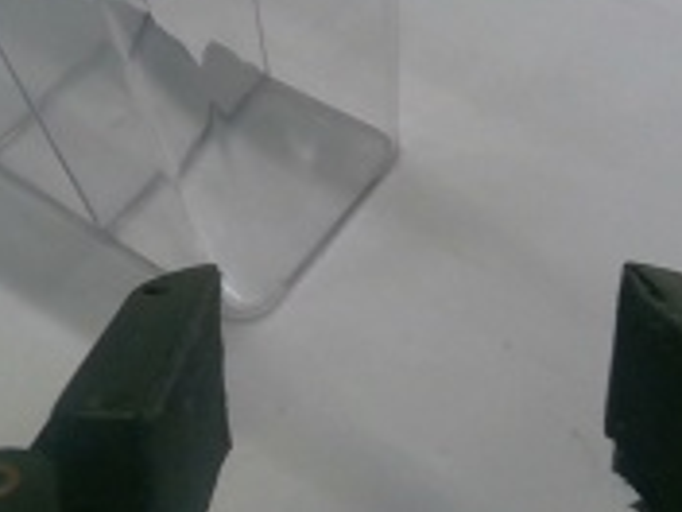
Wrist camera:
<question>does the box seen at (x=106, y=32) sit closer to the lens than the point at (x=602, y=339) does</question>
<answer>yes</answer>
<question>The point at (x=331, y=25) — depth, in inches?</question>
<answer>5.9</answer>
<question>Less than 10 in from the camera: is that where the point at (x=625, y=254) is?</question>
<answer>yes</answer>
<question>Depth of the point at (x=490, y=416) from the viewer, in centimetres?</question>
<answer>16.1</answer>
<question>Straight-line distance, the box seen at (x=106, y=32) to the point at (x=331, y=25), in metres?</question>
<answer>0.045</answer>
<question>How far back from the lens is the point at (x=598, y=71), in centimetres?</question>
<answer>20.8</answer>
